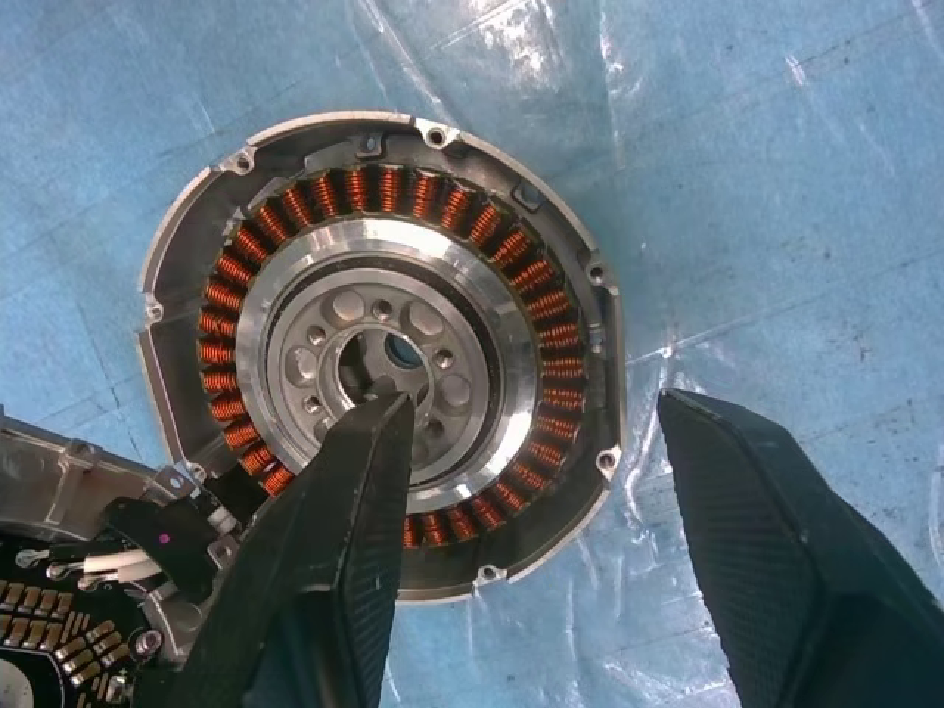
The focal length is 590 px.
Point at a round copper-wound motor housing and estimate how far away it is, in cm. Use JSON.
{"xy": [365, 254], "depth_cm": 11.1}
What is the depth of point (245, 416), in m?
0.125
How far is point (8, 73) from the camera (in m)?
0.136
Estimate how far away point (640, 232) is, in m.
0.125
